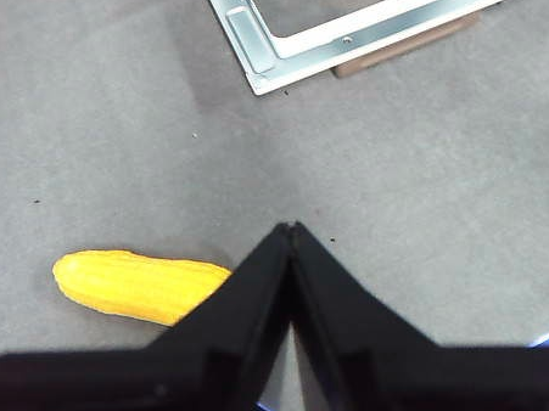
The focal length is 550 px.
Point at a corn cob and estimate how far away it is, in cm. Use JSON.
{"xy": [140, 282], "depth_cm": 36.6}
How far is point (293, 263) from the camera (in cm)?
10.8
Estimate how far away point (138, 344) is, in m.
0.388
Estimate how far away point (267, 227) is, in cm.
42.2
